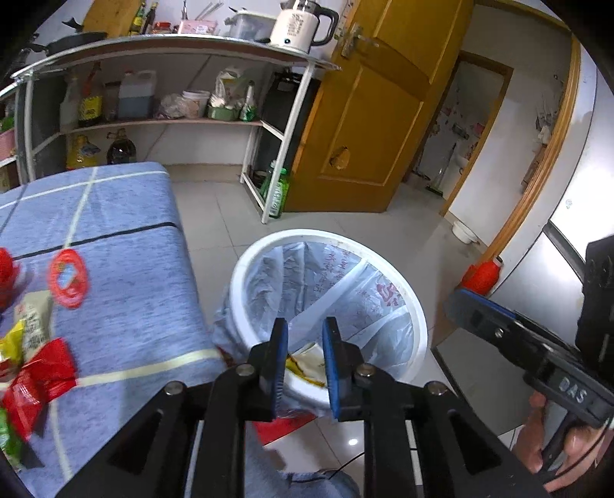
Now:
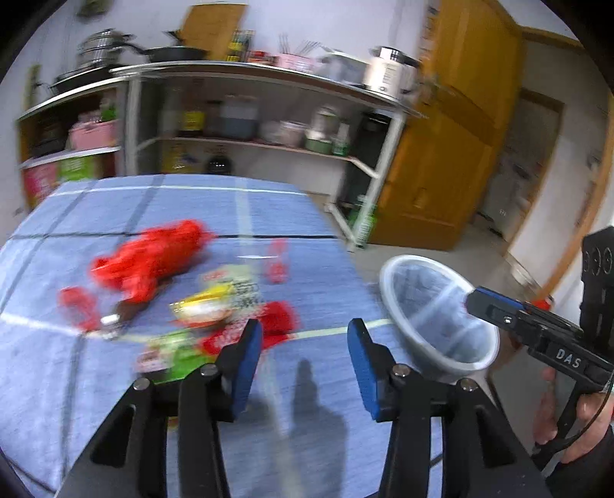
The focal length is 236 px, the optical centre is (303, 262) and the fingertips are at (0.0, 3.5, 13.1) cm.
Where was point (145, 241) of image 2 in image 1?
out of view
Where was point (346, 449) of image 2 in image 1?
out of view
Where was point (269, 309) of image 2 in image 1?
[44, 352]
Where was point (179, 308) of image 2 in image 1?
out of view
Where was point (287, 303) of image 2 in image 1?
[71, 339]
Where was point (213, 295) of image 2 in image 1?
[9, 337]
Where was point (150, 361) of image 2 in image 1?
out of view
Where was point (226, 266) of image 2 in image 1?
[26, 296]
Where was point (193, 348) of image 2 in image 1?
out of view
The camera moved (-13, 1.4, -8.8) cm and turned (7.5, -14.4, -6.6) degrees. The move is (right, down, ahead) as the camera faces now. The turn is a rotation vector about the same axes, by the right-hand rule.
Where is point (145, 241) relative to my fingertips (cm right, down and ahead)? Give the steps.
Same point in image 1: out of view, so can't triangulate
Depth ≈ 18.7 cm
Right of the camera ≈ -15.0 cm
Down from the camera ≈ -2.0 cm
From the fingertips = (right, down, depth) − fingertips = (-15.0, -2.0, 18.7) − (0.0, 3.5, 13.1) = (-15.0, -5.5, 5.6) cm
Is that point where the fingertips would close? no
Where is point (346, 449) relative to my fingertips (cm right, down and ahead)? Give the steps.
Same point in image 1: out of view, so can't triangulate
Depth ≈ 12.9 cm
Right of the camera ≈ 3.1 cm
Down from the camera ≈ 13.6 cm
From the fingertips = (right, down, depth) − fingertips = (3.1, 13.6, 12.9) − (0.0, 3.5, 13.1) = (3.1, 10.1, -0.2) cm
Is that point where the fingertips would close? no
